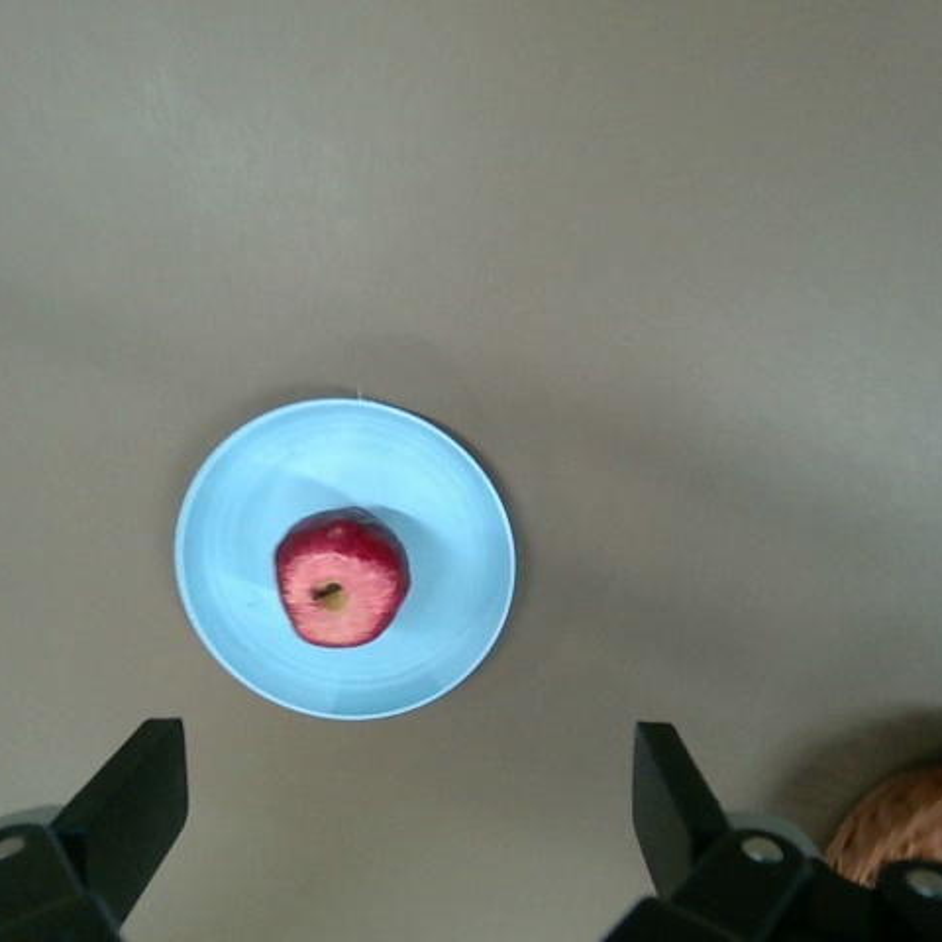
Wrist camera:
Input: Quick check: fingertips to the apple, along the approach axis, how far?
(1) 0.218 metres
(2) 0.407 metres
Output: 1
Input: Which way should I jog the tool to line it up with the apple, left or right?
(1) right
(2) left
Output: 2
